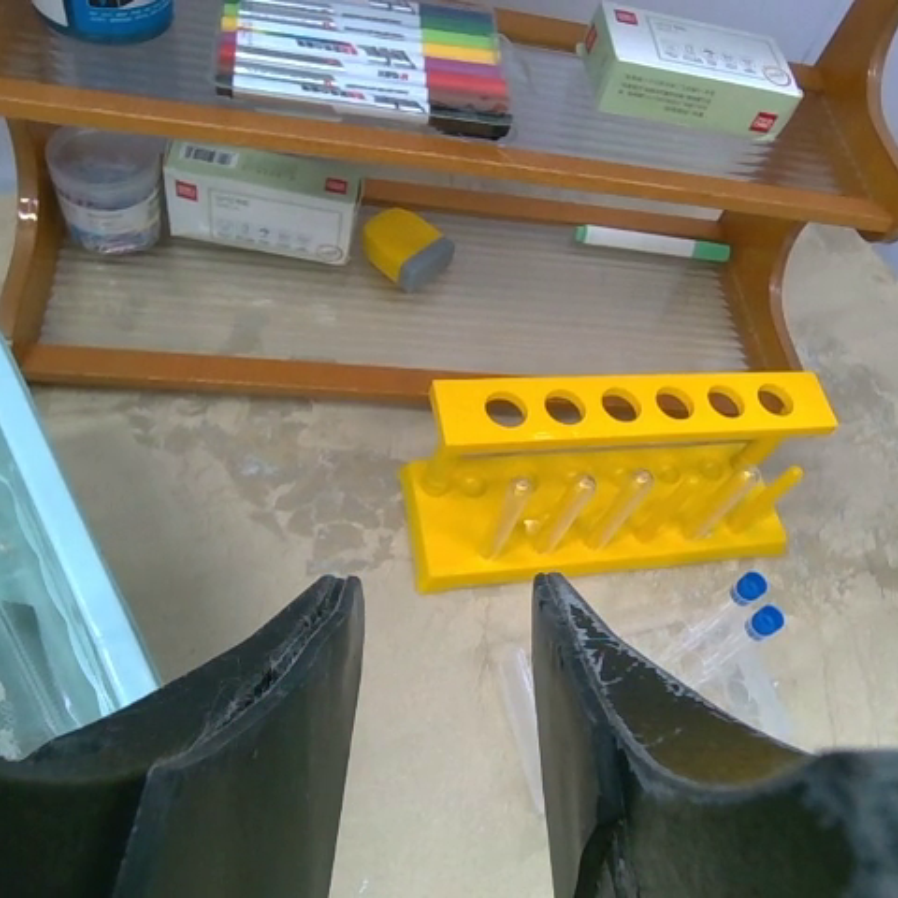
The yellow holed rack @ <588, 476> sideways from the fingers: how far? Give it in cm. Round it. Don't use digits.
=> right: six centimetres
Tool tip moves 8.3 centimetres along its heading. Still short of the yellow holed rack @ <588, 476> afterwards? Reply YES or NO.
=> YES
